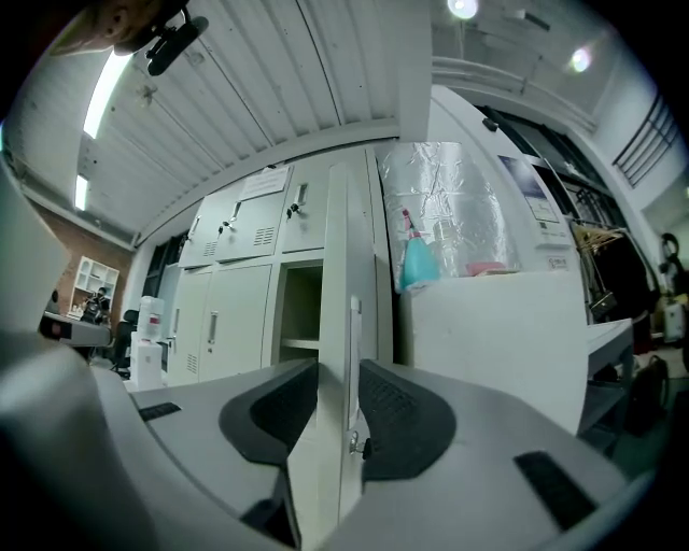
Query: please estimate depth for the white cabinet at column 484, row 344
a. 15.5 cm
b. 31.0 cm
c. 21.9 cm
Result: c
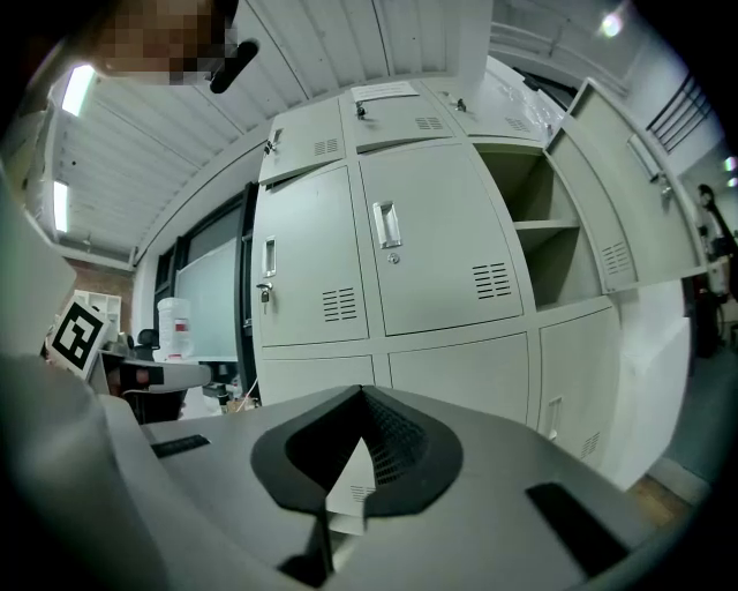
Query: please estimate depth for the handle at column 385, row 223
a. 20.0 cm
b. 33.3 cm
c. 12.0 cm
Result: b
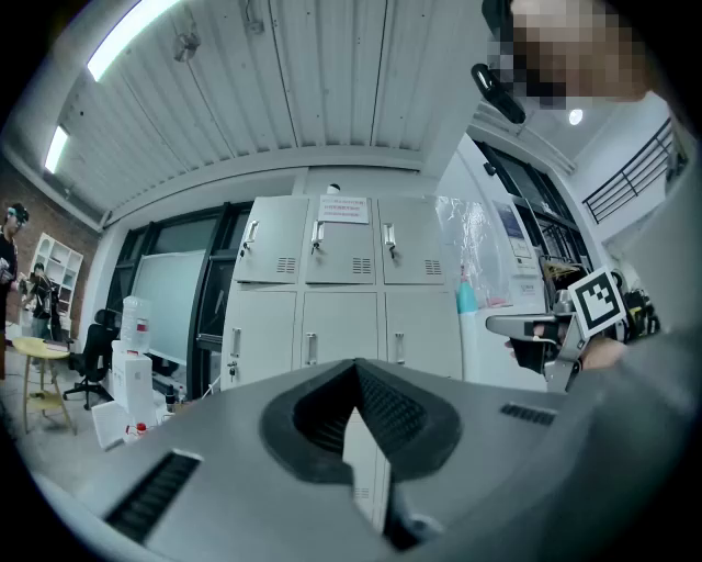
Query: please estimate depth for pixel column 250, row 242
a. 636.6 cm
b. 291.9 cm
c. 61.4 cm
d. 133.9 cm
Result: c
